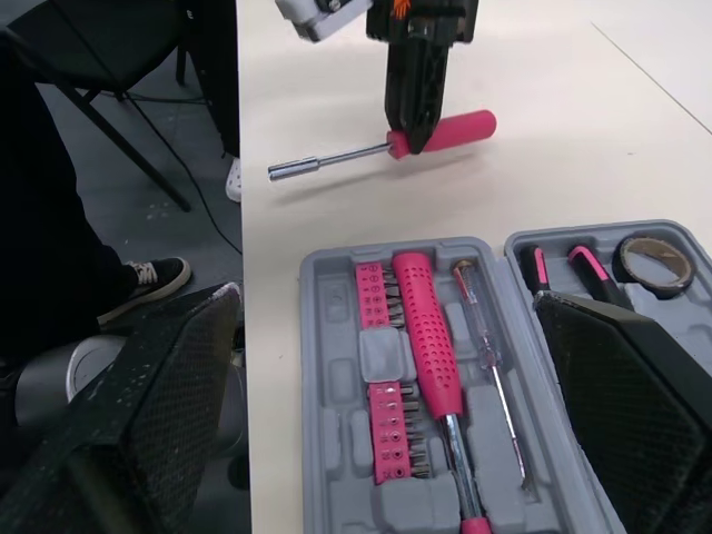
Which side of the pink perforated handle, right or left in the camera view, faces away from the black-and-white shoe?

Right.

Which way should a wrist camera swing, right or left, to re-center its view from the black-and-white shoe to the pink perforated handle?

Right.

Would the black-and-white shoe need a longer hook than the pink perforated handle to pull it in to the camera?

Yes.

